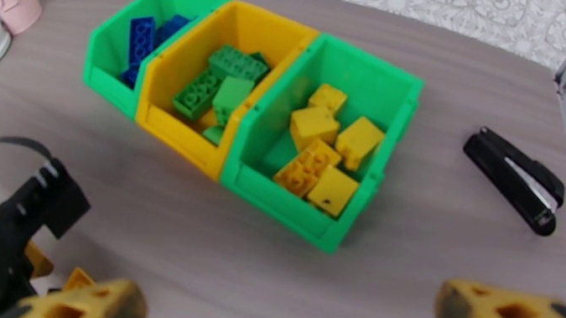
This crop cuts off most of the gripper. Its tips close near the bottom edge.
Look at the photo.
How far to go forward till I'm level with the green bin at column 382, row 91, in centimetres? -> 27.9 centimetres
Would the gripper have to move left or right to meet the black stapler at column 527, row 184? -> right
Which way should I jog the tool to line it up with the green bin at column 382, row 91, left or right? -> right
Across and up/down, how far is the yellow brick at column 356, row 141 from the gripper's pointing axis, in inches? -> 2.3 inches to the right, 3.1 inches down
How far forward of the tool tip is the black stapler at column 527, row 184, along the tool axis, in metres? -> 0.198 metres
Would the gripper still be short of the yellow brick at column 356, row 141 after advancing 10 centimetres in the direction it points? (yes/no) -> yes
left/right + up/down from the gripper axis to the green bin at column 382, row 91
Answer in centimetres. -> 9.0 centimetres to the right, 4.2 centimetres down
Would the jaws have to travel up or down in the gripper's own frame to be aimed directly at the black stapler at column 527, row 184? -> down
